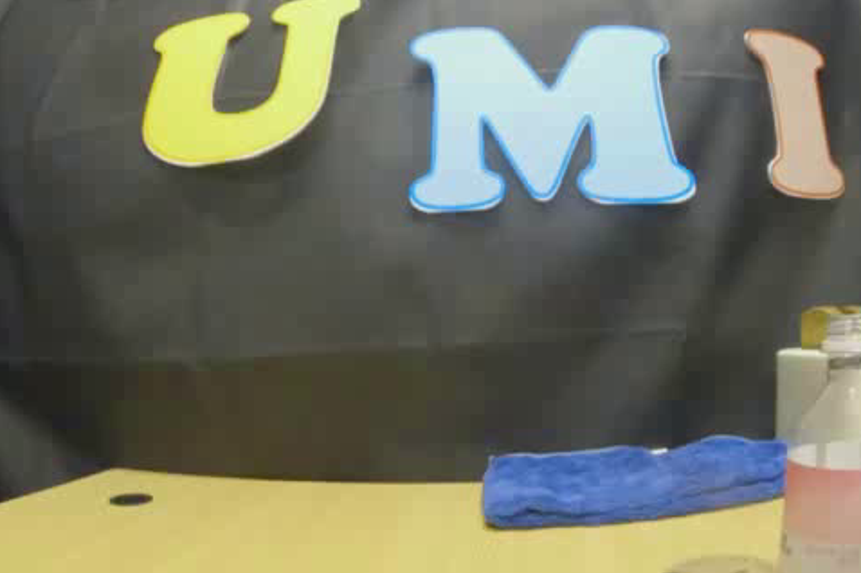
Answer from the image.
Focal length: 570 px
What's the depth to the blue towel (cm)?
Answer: 59.3
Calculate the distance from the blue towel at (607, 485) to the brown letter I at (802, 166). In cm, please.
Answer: 63.3
